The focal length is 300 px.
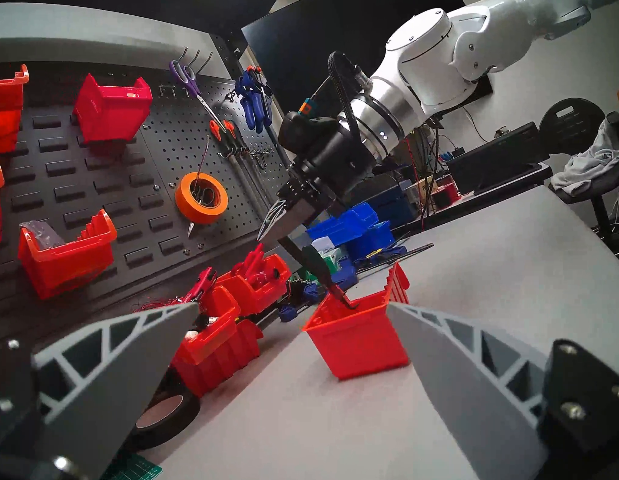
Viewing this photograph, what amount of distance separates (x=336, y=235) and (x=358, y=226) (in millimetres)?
73

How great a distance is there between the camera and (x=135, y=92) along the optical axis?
464 mm

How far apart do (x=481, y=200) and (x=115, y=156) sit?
103.5 centimetres

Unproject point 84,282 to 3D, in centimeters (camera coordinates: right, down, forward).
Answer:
(-34.2, 6.8, 40.2)

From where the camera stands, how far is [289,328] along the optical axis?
60.7 cm

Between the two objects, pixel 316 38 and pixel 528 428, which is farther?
pixel 316 38

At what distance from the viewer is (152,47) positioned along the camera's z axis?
0.827m

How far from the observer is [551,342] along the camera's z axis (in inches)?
8.84

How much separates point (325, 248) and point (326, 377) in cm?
52.2

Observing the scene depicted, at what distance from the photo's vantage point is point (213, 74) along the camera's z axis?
1.007m

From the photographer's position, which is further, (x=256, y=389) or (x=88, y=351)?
(x=256, y=389)

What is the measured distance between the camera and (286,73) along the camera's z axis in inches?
28.90

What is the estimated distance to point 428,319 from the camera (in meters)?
0.092

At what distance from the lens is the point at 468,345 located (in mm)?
79

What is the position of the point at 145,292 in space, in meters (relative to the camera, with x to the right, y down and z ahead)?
(-0.299, 0.099, 0.509)

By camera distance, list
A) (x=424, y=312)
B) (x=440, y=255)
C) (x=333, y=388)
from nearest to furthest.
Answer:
(x=424, y=312), (x=333, y=388), (x=440, y=255)

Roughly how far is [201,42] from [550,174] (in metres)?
1.303

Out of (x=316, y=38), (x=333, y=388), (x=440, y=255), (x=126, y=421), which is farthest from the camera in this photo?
(x=316, y=38)

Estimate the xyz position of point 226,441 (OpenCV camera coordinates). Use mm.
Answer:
(-91, 227, 308)

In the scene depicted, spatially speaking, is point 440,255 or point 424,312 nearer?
point 424,312

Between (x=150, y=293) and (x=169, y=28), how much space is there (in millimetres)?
977

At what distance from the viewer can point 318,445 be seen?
247mm

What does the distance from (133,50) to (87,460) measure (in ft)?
3.511
